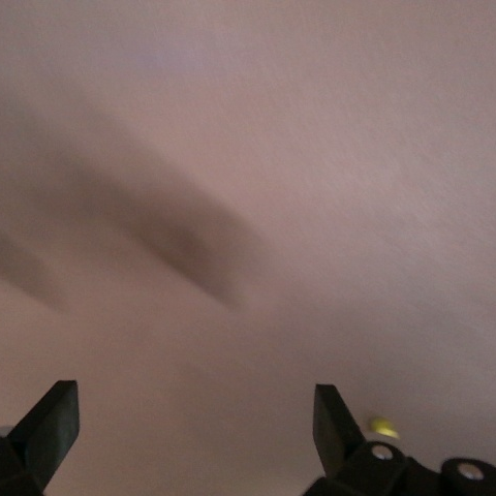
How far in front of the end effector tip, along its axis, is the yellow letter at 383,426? 7.4 cm.
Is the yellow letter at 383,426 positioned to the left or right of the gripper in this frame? I'd say right.
